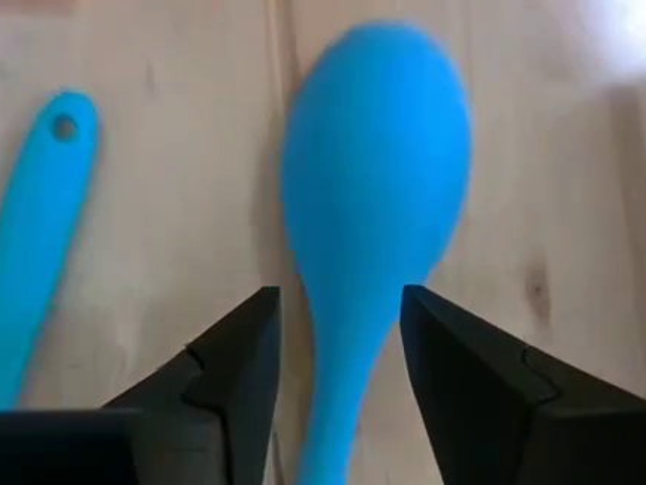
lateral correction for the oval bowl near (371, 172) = 0.7 cm to the right
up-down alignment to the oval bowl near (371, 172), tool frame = 2.4 cm up
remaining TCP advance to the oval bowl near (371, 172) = 3.3 cm
